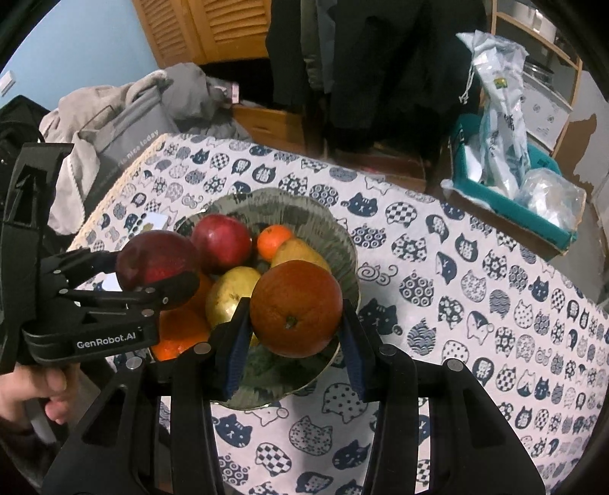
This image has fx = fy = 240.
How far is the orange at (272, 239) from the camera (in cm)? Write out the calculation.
True size ≈ 4.1 cm
Opposite edges: (259, 254), (284, 226)
Size in the image = sqrt((284 - 259)^2 + (254 - 226)^2) = 38 px
Distance = focal length * true size / size in the image = 240 * 4.1 / 38 = 25.9 cm
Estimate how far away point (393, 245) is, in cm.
24.5
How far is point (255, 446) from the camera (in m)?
0.167
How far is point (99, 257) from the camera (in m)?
0.151
